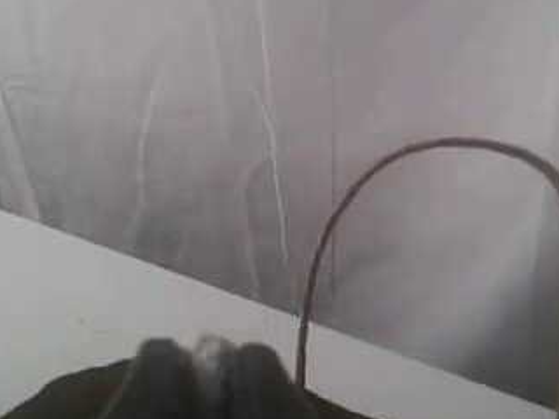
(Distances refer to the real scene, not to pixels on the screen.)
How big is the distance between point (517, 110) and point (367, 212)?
0.165m

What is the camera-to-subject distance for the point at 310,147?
676 mm

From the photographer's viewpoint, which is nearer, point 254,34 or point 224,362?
point 224,362

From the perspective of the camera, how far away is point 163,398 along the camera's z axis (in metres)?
0.098

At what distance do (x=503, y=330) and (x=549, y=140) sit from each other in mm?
181

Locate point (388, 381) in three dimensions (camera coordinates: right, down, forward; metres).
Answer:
(0.075, 0.119, 0.614)

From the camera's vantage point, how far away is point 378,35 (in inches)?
22.82

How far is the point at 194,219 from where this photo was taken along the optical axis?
812 mm

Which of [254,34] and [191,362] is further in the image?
[254,34]

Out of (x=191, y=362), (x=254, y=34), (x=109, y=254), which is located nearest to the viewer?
(x=191, y=362)

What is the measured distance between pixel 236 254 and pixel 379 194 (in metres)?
0.191

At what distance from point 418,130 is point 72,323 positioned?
0.308 m

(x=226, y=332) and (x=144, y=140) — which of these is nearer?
(x=226, y=332)

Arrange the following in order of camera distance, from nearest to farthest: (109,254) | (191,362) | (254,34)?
1. (191,362)
2. (254,34)
3. (109,254)

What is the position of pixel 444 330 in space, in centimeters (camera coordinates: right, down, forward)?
(13.2, 9.8, 71.5)

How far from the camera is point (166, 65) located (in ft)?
2.314

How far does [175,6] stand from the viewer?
0.661m

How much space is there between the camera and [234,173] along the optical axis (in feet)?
2.436

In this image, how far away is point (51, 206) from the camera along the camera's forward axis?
36.92 inches

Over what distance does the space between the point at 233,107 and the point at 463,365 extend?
0.283 m

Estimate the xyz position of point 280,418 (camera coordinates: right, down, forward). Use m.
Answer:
(0.000, 0.023, 0.096)

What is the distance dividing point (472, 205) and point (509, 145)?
62 millimetres

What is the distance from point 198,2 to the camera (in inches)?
25.45
